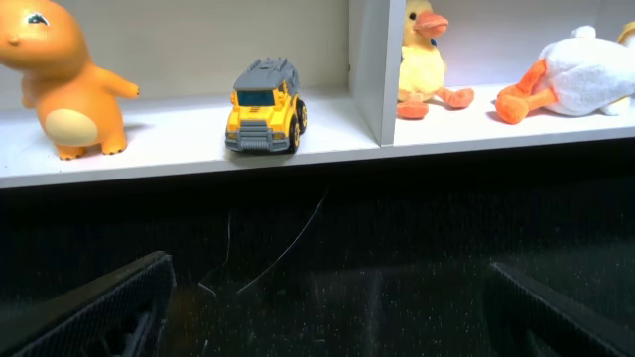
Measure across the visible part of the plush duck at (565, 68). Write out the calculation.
Actual size ≈ 7.5 cm
Edge pixels: (563, 39), (569, 115)
Apparent size = √((569 - 563)² + (115 - 39)²) = 76 px
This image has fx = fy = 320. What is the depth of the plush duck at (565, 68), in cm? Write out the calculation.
Depth = focal length · actual size / apparent size = 320 · 7.5 / 76 = 31.6 cm
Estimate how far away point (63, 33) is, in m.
0.256
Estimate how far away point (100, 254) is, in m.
0.333
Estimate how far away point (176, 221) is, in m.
0.371
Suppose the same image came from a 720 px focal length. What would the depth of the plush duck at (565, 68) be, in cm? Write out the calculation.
Depth = focal length · actual size / apparent size = 720 · 7.5 / 76 = 71.1 cm
